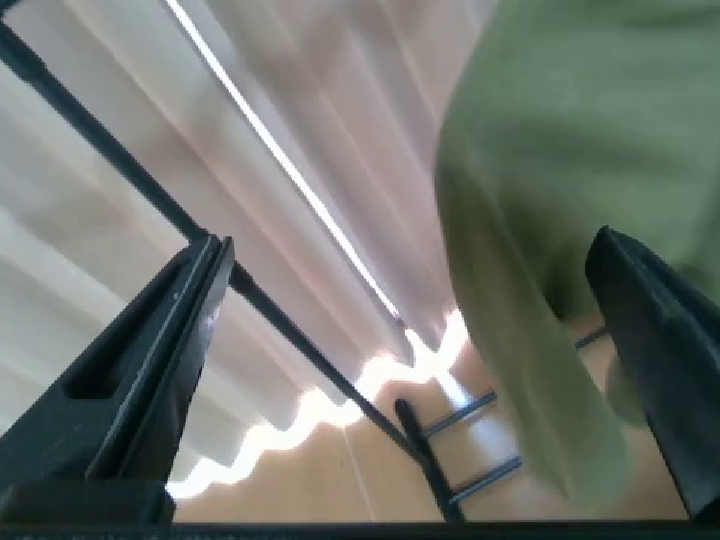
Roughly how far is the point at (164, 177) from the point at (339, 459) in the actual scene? About 0.784 m.
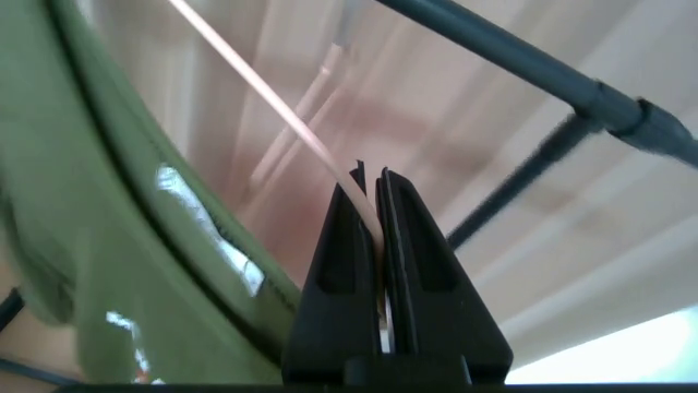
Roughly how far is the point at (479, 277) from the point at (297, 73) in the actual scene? About 0.673 m.
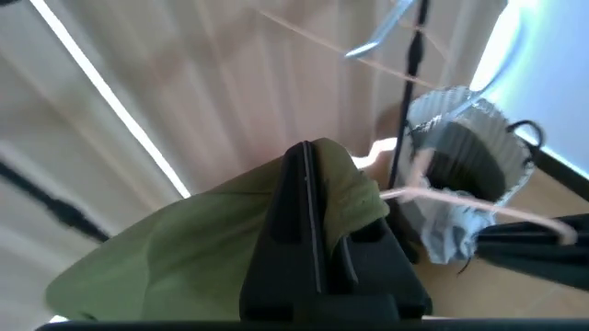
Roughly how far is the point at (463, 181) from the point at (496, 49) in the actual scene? About 0.531 m.
